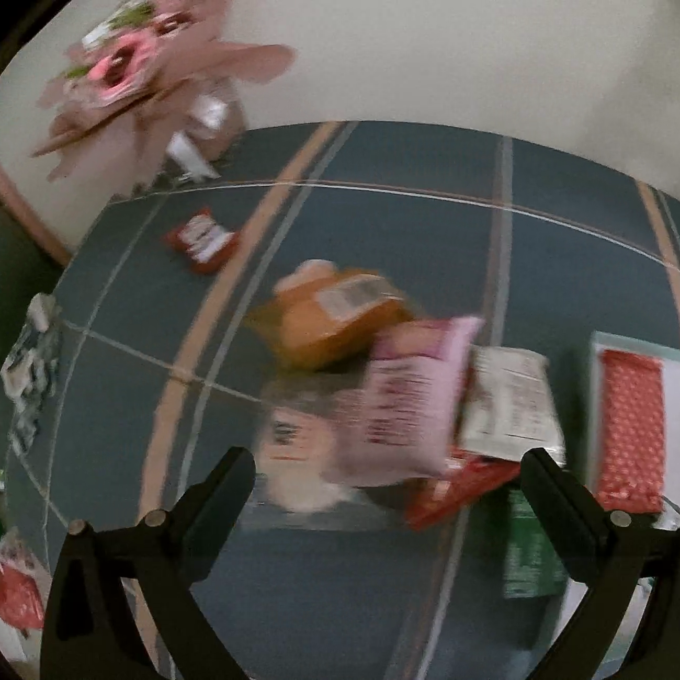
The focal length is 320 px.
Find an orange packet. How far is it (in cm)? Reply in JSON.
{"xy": [329, 319], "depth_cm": 17.5}
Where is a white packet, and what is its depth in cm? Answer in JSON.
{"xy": [512, 403], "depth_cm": 16.7}
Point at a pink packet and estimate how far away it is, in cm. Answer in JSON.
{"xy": [413, 398], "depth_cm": 13.6}
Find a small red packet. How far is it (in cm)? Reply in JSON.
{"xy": [204, 241], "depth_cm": 25.1}
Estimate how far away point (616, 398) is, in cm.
18.0
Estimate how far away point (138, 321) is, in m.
0.253
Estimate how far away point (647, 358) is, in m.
0.187
